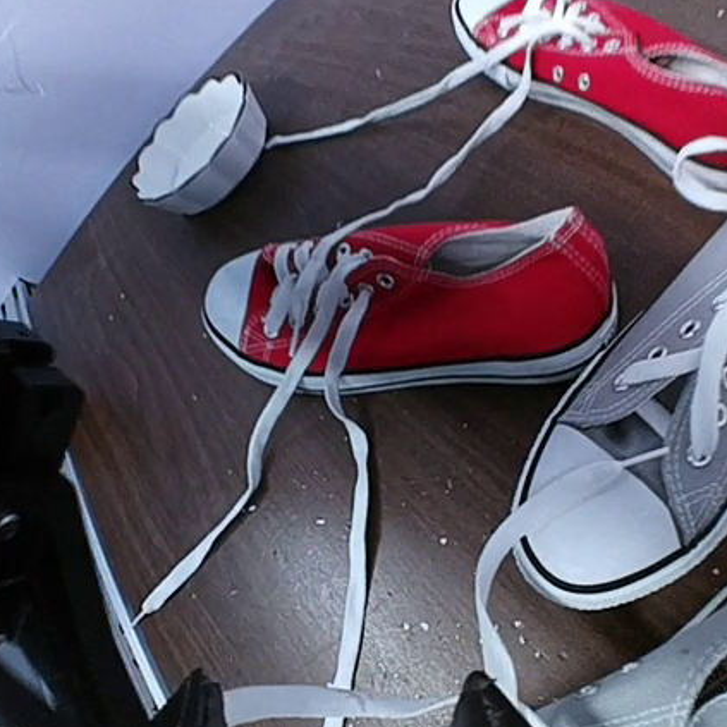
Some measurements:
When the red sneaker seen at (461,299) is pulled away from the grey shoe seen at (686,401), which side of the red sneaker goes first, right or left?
Left

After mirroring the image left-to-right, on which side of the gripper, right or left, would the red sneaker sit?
Left

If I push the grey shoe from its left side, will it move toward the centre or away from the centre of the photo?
Away from the centre

